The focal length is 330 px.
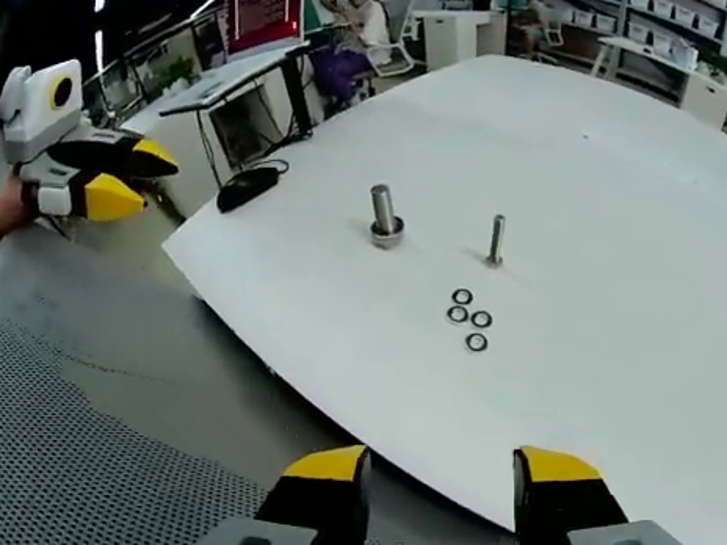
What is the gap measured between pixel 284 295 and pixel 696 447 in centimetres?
41.8

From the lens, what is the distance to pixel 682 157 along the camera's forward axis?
0.391 metres

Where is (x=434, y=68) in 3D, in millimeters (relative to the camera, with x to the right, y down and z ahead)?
(645, -2231, 3029)

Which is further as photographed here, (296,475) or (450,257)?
(450,257)

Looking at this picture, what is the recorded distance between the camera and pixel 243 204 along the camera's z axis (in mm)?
493

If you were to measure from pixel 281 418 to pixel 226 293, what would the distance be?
0.567ft

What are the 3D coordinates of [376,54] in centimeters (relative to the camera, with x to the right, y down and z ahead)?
(1.2, -156.4, 199.7)

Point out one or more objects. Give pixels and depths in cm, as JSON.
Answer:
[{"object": "white table", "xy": [611, 166], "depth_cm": 38.6}, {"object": "thicker stud", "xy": [384, 213], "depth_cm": 32.8}]

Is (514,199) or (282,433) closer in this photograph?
(282,433)

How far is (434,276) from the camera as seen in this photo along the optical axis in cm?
31.1

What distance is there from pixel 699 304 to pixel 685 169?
35.6 centimetres

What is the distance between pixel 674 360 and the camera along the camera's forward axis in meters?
0.186

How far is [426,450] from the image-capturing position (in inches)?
8.17

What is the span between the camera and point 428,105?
2.031ft

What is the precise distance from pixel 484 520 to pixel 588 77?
1154 millimetres

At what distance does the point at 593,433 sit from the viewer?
0.178 meters

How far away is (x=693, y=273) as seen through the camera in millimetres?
234

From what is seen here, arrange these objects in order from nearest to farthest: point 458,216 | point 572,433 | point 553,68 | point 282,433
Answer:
1. point 572,433
2. point 282,433
3. point 458,216
4. point 553,68
